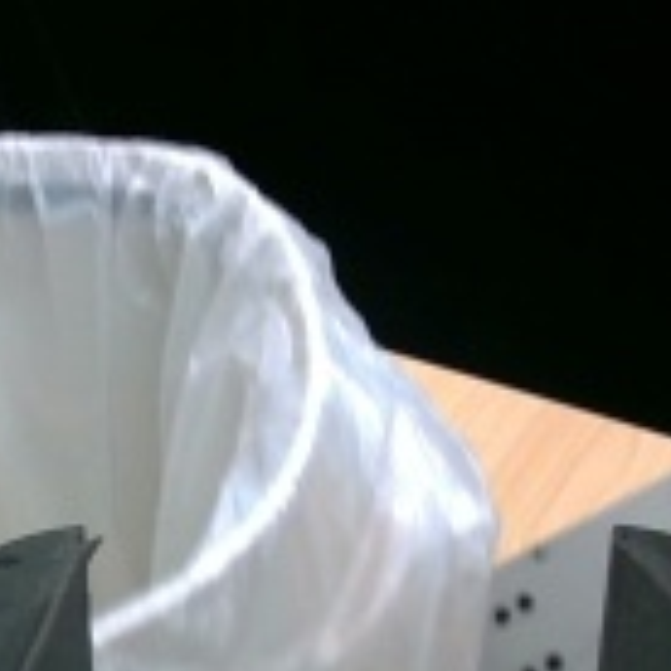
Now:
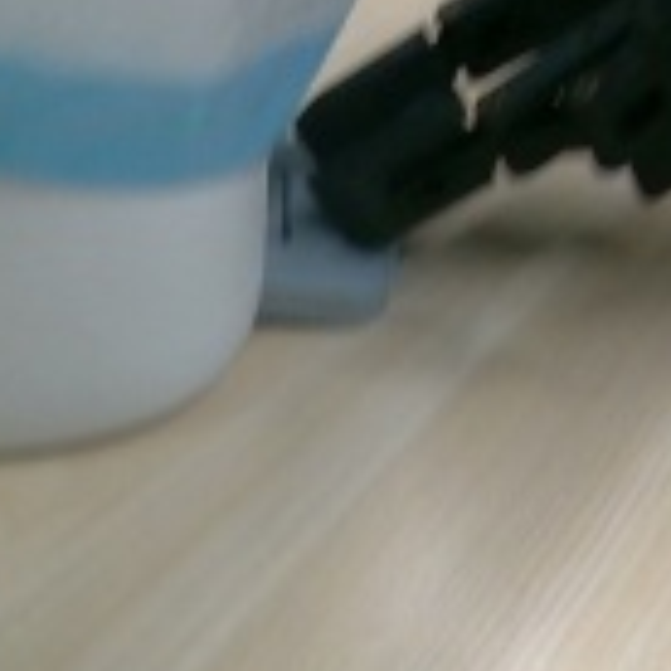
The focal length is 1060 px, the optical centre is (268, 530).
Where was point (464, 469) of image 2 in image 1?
out of view
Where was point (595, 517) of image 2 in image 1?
out of view
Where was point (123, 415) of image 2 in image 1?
out of view
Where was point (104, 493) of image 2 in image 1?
out of view
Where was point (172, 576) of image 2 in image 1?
out of view
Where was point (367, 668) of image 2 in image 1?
out of view
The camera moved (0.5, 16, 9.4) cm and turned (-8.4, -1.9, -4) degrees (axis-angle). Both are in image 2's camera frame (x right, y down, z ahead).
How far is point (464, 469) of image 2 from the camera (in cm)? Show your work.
In image 1: out of view, so can't triangulate
Depth by eye ~ 23.6 cm
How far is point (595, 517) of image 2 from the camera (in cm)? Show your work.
In image 1: out of view, so can't triangulate
Depth by eye ~ 22.8 cm
